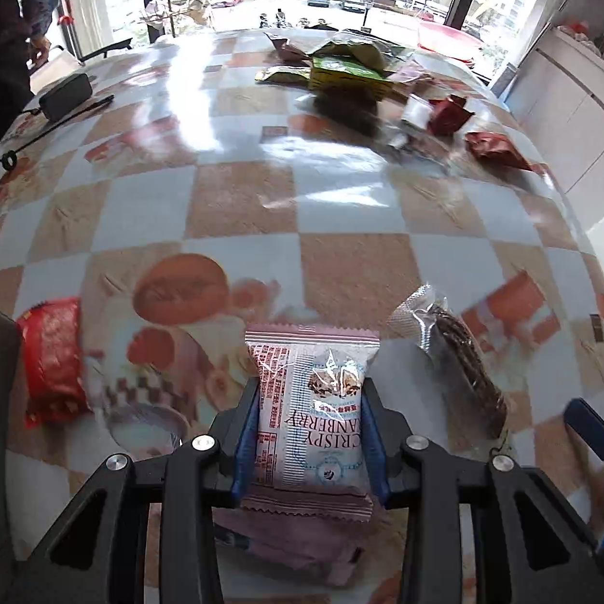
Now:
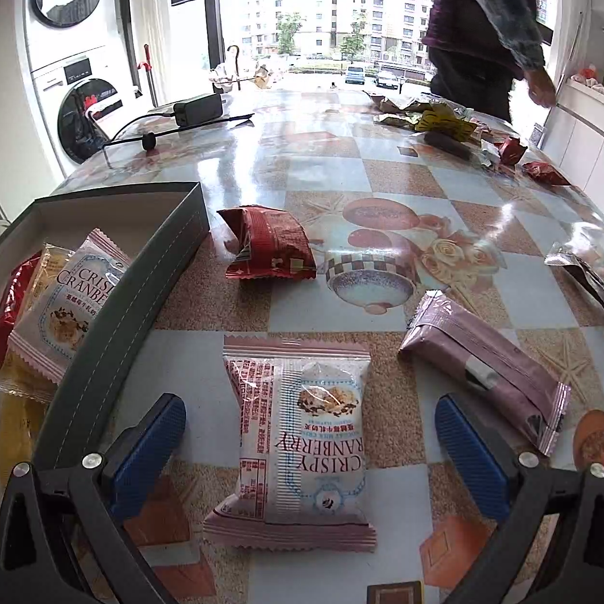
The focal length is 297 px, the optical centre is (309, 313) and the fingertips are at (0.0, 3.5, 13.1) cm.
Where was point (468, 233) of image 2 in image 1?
[301, 312]
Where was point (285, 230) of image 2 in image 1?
[53, 366]
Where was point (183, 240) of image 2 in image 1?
out of view
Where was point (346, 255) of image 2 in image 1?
[121, 379]
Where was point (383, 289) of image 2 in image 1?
[153, 431]
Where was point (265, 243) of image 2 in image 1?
[38, 387]
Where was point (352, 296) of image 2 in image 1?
[125, 440]
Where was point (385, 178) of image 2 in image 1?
[212, 204]
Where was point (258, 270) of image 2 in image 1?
[45, 415]
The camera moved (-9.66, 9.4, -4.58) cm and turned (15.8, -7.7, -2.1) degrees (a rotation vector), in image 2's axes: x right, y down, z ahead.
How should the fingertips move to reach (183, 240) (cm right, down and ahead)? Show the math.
Same point in image 1: out of view, so can't triangulate
Depth: about 14.9 cm
Right of the camera: about -6.9 cm
Down from the camera: about -4.0 cm
From the fingertips = (right, down, depth) - fingertips = (-6.9, -4.0, 14.9) - (0.0, 3.5, 13.1) = (-6.9, -7.5, 1.8) cm
Is that point where the fingertips would close? no
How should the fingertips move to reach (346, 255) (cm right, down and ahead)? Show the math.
Same point in image 1: (121, 379)
Lens distortion: noticeable, but triangulation still works here
Corrected for the turn = (121, 379) rotated by (-15.8, 7.7, 2.1) degrees = (154, 457)
Disparity in y = 457 - 255 = 202 px
Pixels from centre = 457 - 313 = 144 px
Depth = (focal length * move down - pixels from centre * move ahead) / disparity = (297 * 9.4 - 144 * (-4.58)) / 202 = (2791.8 - (-659.52)) / 202 = 3451.32 / 202 = 17.1 cm
Right of the camera = (x - centre x) * depth / focal length = (346 - 309) * 17.1 / 297 = 2.1 cm
Down from the camera = (y - centre y) * depth / focal length = (255 - 313) * 17.1 / 297 = -3.3 cm
From the fingertips = (right, down, depth) - fingertips = (2.1, -3.3, 17.1) - (0.0, 3.5, 13.1) = (2.1, -6.8, 4.0) cm
Is that point where the fingertips would close? no
